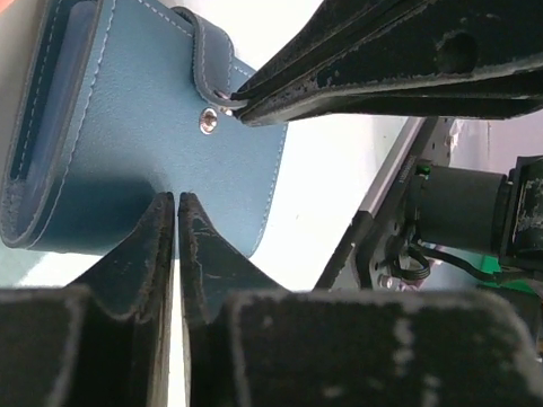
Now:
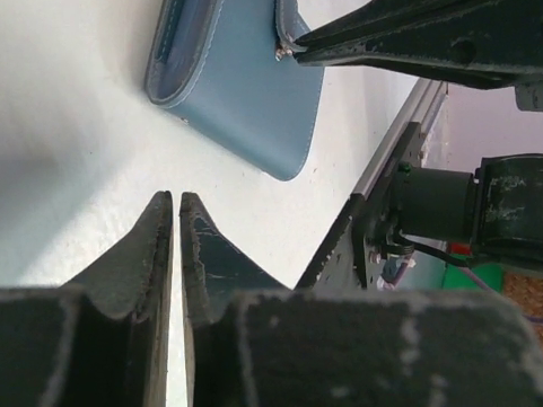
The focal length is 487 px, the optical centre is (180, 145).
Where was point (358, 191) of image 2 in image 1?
[364, 208]
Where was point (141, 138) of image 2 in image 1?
hidden
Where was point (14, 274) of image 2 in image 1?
out of view
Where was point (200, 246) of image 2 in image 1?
on the gripper
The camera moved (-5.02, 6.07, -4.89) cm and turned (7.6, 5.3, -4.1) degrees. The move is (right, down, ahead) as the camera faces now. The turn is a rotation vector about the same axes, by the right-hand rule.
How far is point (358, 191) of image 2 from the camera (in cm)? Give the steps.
In image 1: (364, 208)
Lens distortion: small
Without the rotation = (364, 208) rotated by (-7.6, -5.3, 4.1) degrees = (311, 284)
Parallax in y = 284 - 191 = 93 px
Pixels from centre = 284 - 145 = 139 px
Depth = (focal length · move down - pixels from centre · move ahead) / parallax = (487 · 6.07 - 139 · (-4.89)) / 93 = (2956.09 - (-679.71)) / 93 = 3635.8 / 93 = 39.1 cm
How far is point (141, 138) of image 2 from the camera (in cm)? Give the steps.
In image 1: hidden, so can't triangulate
Depth by eye ≈ 17.4 cm
